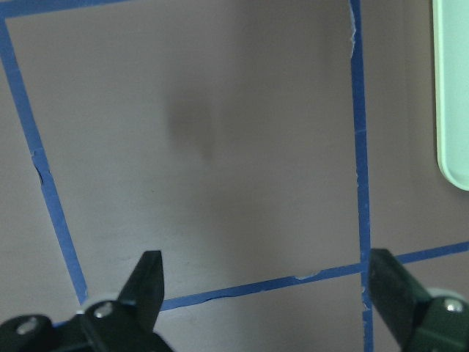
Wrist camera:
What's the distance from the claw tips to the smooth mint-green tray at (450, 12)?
approx. 23.1 centimeters

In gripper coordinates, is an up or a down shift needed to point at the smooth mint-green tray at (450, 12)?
up

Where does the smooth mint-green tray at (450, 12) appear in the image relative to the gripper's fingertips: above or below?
above

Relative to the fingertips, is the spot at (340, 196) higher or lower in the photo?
higher

